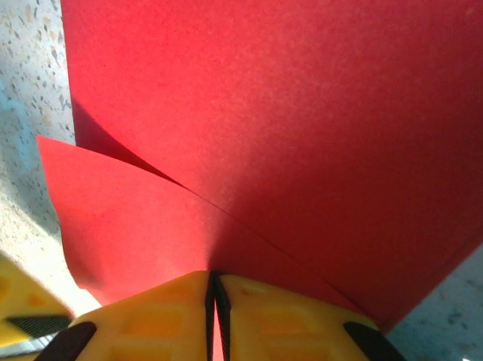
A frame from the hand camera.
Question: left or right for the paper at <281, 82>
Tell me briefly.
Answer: Right!

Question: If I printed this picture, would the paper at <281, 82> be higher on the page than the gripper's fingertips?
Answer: Yes

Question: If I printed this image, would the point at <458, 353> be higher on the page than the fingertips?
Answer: No

